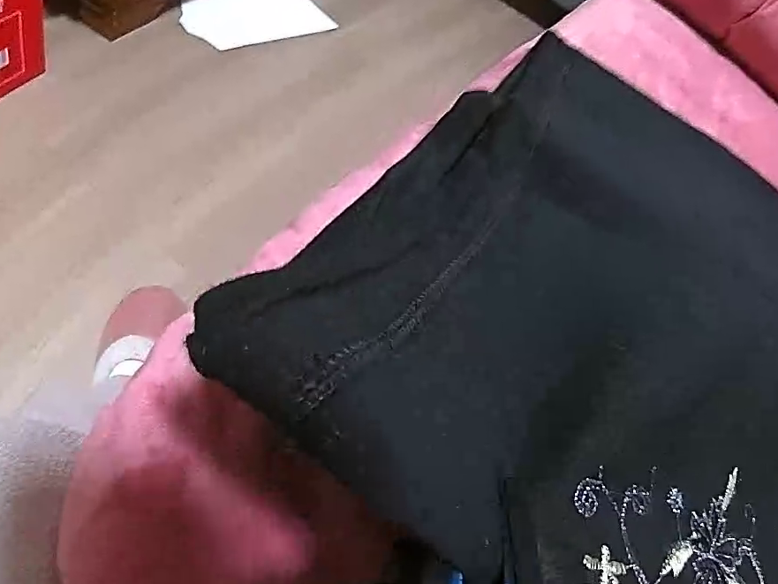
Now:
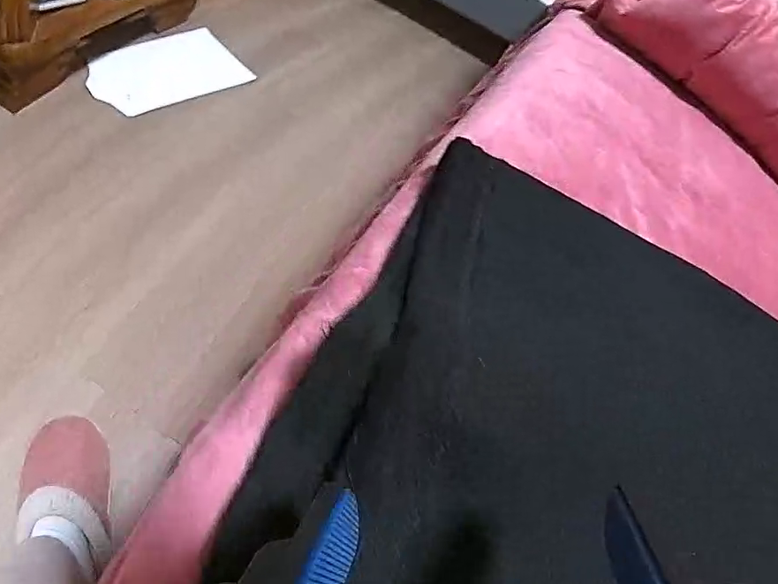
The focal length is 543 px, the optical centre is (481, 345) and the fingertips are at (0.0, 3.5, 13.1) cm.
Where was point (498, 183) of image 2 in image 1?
[575, 64]
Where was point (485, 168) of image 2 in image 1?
[566, 53]
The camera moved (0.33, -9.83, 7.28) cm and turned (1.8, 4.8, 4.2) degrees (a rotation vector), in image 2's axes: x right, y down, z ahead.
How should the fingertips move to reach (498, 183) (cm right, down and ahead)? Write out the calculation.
Match in image 1: (575, 64)
Lens distortion: too large to triangulate
Estimated depth ≈ 26.5 cm
Right of the camera ≈ 0.8 cm
Down from the camera ≈ -8.2 cm
From the fingertips = (right, down, depth) - fingertips = (0.8, -8.2, 26.5) - (0.0, 3.5, 13.1) = (0.8, -11.7, 13.4) cm
Between the fingers? no
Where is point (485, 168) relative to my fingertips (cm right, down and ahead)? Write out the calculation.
Match in image 1: (566, 53)
Lens distortion: too large to triangulate
Estimated depth ≈ 26.8 cm
Right of the camera ≈ 0.2 cm
Down from the camera ≈ -9.1 cm
From the fingertips = (right, down, depth) - fingertips = (0.2, -9.1, 26.8) - (0.0, 3.5, 13.1) = (0.2, -12.6, 13.7) cm
Between the fingers? no
